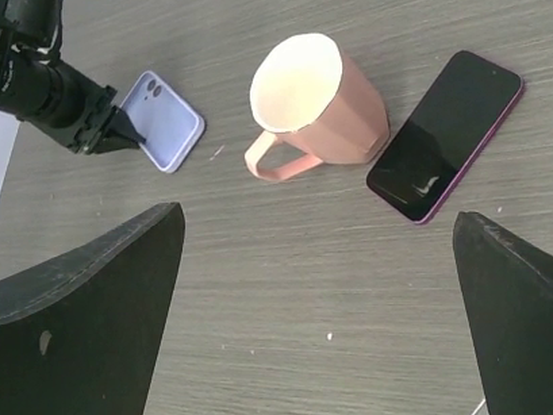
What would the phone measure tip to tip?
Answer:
5.6 in
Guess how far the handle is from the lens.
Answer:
16.1 in
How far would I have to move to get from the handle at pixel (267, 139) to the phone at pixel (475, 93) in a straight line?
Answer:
6.8 in
